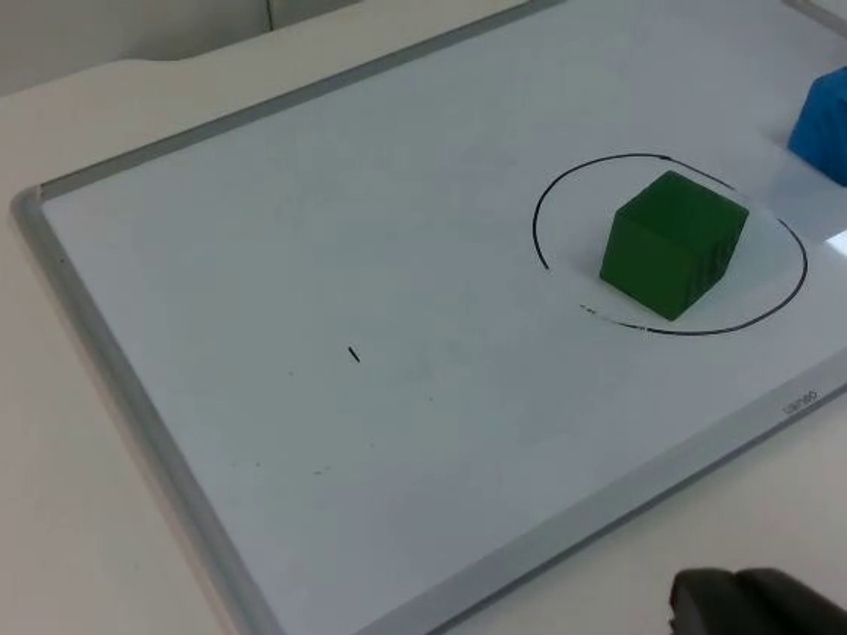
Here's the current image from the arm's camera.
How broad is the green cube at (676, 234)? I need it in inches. 2.8
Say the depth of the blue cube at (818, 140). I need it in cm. 57.7
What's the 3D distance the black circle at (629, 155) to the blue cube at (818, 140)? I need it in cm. 11.2
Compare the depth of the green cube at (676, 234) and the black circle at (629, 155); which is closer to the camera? green cube
